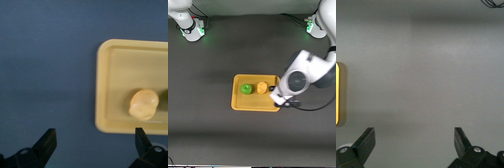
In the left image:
Prompt: width check, the potato at (144, 104) vs 1 in: is it wider
Format: JSON
Response: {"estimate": true}

